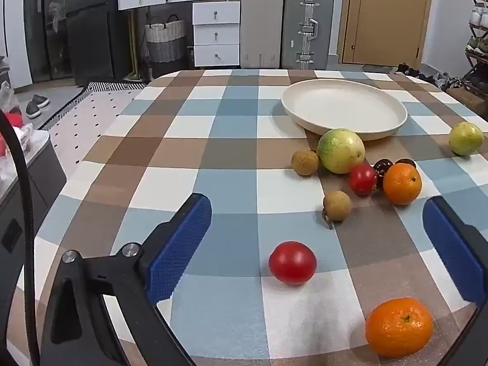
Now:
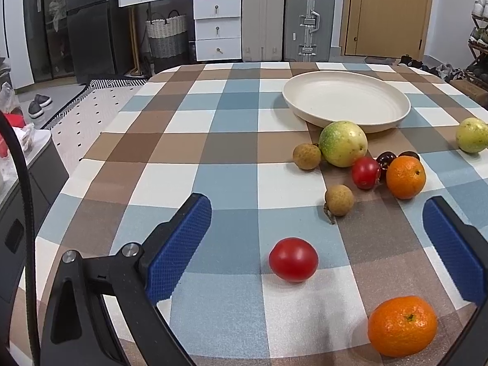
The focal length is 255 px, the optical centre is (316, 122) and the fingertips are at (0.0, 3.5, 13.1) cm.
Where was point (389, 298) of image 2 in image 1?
[386, 300]
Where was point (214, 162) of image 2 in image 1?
[214, 167]
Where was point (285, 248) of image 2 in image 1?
[285, 252]
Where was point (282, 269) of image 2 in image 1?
[281, 272]
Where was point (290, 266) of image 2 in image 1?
[289, 269]
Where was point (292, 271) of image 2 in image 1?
[291, 274]
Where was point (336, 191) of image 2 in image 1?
[333, 197]
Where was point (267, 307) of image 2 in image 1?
[266, 309]
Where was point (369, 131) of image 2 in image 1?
[367, 139]
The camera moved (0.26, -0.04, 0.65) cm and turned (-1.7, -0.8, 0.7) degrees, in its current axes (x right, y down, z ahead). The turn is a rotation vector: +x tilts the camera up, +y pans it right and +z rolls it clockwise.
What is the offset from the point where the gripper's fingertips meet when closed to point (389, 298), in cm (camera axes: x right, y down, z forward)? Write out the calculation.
In image 1: (386, 300)
Lens distortion: too large to triangulate
Depth by eye ≈ 16.2 cm
Right of the camera ≈ 5.9 cm
Down from the camera ≈ 14.1 cm
From the fingertips = (right, down, depth) - fingertips = (5.9, 14.1, 16.2) - (0.0, 3.5, 13.1) = (5.9, 10.6, 3.1) cm
Between the fingers? no
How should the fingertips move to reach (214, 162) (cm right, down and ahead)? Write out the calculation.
In image 1: (214, 167)
Lens distortion: small
Without the rotation = (214, 167) rotated by (1.7, 0.8, -0.7) degrees = (219, 160)
Parallax in x = 219 - 214 = 5 px, too small to triangulate
Depth by eye ≈ 29.2 cm
Right of the camera ≈ -12.6 cm
Down from the camera ≈ 5.0 cm
From the fingertips = (right, down, depth) - fingertips = (-12.6, 5.0, 29.2) - (0.0, 3.5, 13.1) = (-12.6, 1.5, 16.1) cm
Between the fingers? no
